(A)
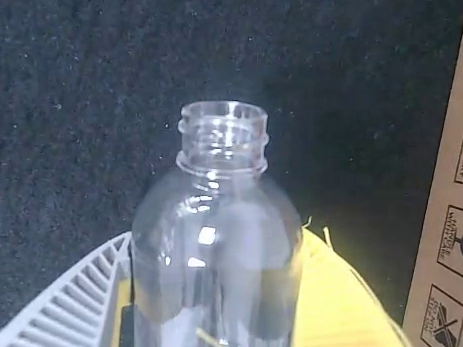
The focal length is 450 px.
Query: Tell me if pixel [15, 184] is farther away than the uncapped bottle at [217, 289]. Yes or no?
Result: yes
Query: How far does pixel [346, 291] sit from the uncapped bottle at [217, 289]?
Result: about 0.031 m
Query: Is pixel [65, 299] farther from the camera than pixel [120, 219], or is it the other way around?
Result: pixel [120, 219]
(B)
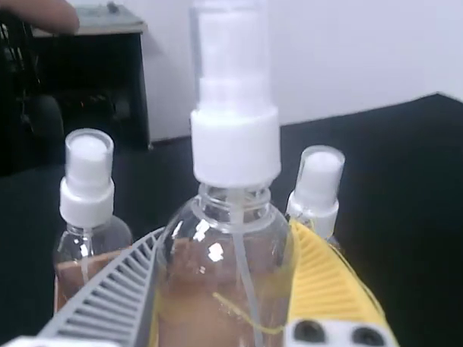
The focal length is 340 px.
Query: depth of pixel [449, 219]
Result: about 0.370 m
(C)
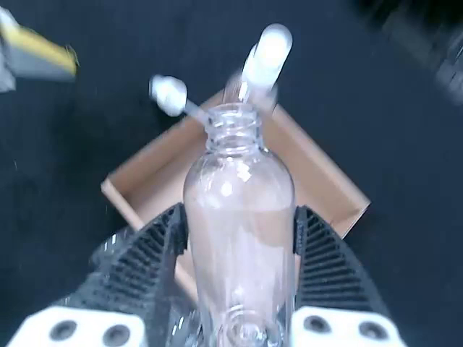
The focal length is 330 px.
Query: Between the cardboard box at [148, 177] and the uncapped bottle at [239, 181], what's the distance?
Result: about 0.202 m
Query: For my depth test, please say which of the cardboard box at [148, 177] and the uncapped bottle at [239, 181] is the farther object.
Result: the cardboard box
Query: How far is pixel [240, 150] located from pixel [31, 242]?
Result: about 0.245 m
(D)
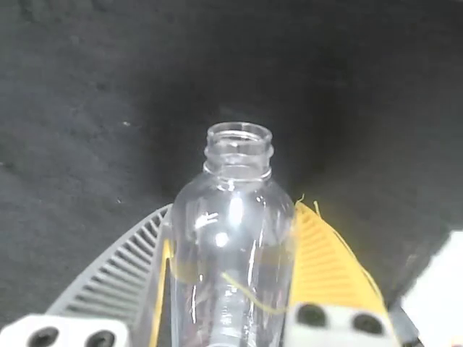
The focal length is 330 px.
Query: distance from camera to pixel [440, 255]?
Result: about 0.155 m
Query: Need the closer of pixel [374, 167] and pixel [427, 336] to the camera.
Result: pixel [374, 167]
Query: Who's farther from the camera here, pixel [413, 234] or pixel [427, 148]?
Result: pixel [413, 234]
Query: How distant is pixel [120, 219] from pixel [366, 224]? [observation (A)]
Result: about 0.098 m
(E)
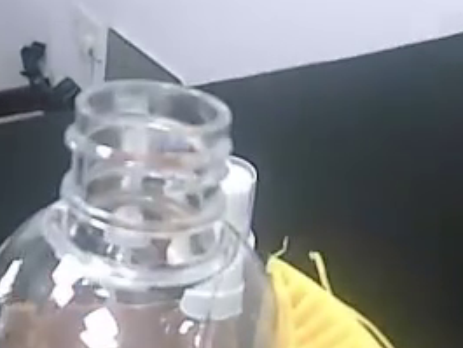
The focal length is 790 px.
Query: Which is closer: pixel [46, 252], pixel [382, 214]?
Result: pixel [46, 252]
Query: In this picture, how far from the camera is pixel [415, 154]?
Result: about 0.578 m
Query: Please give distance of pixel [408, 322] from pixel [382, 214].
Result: about 0.096 m
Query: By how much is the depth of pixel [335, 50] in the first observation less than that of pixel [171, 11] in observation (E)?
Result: 1.236 m
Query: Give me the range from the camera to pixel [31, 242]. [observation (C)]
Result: about 0.281 m
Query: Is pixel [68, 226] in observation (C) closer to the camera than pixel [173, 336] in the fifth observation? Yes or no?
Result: no
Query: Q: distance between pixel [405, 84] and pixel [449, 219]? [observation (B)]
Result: about 0.482 m
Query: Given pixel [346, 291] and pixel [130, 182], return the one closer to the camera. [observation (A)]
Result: pixel [346, 291]
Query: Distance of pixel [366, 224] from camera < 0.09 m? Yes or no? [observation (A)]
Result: no
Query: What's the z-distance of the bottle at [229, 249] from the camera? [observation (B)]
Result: about 0.095 m
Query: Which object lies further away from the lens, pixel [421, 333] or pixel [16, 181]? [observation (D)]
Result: pixel [421, 333]
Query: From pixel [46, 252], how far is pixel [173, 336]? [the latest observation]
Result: about 0.019 m
